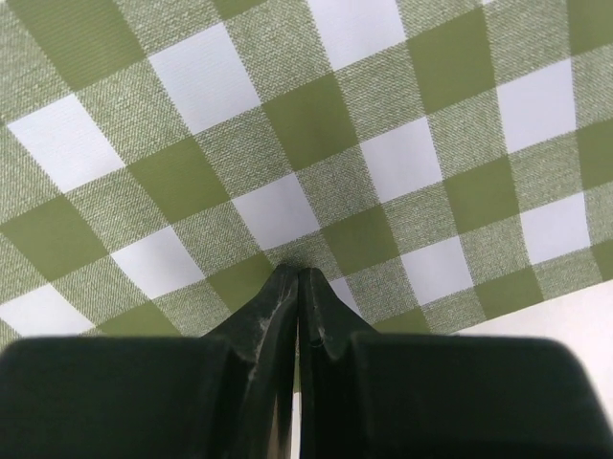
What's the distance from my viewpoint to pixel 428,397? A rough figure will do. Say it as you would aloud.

Three centimetres.

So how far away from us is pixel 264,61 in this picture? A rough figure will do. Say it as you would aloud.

Eleven centimetres.

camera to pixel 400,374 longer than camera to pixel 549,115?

No.

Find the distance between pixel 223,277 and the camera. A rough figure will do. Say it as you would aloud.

Fifteen centimetres.

